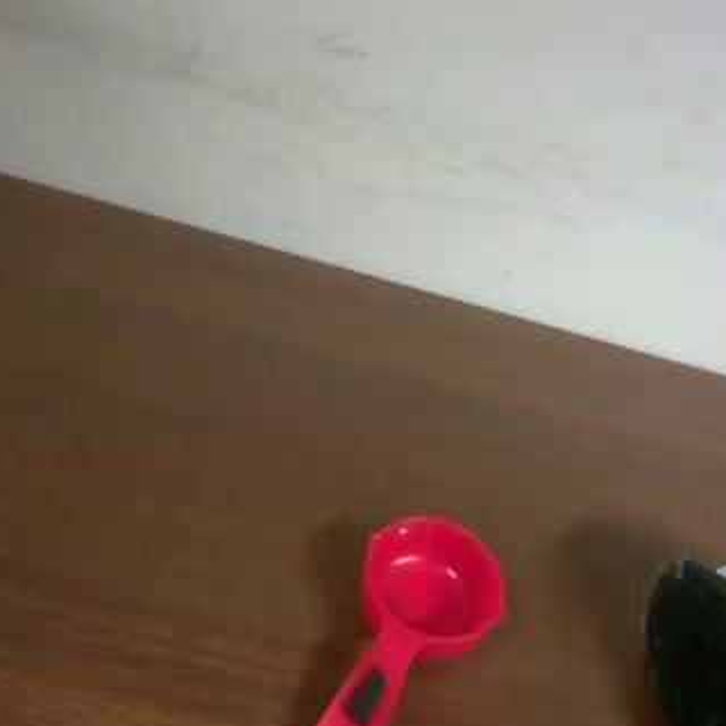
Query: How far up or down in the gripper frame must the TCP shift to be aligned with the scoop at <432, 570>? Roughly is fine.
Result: It's 16 cm down.
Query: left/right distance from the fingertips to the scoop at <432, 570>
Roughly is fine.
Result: My estimate is 5 cm right.
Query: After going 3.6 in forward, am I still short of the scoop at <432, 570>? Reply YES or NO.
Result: YES.
